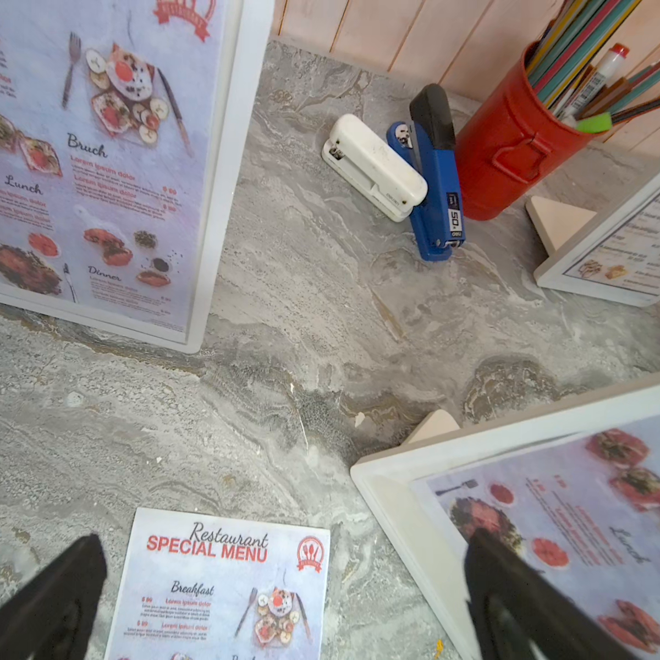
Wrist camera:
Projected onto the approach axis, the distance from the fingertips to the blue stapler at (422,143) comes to 33 cm.
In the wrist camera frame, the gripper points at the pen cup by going up.
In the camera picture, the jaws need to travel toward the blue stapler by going up.
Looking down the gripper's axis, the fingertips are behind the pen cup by 29 cm.
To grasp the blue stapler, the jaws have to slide right.
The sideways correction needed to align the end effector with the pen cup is 20 cm right.
